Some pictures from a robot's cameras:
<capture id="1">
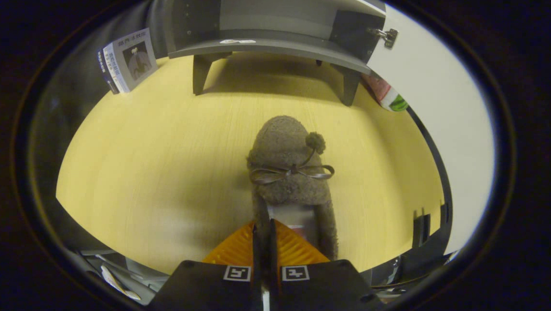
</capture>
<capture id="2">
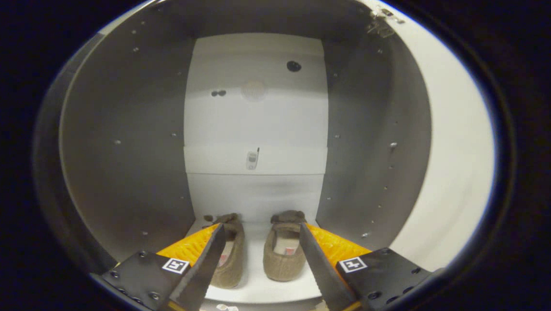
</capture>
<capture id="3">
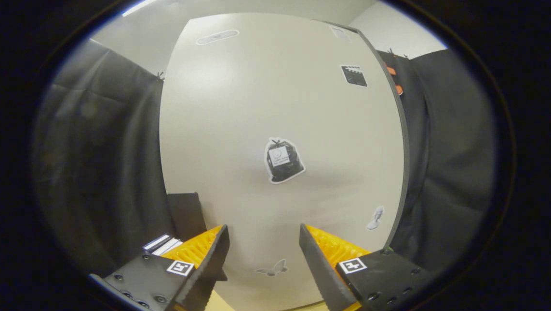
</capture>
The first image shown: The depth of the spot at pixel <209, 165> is 20 cm.
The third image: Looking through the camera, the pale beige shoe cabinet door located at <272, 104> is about 13 cm away.
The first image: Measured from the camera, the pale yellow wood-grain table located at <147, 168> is 18 cm away.
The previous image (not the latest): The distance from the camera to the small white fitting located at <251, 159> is 36 cm.
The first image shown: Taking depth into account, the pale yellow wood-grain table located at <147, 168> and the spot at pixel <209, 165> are 10 cm apart.
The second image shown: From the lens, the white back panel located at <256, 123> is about 35 cm away.
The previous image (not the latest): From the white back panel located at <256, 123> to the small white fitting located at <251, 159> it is 9 cm.
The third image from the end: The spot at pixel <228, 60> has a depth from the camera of 37 cm.
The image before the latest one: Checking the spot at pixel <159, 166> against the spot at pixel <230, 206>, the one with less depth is the spot at pixel <159, 166>.
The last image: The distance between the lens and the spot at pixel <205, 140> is 13 cm.
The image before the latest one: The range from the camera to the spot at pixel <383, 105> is 17 cm.
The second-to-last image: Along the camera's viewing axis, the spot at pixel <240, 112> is 34 cm out.
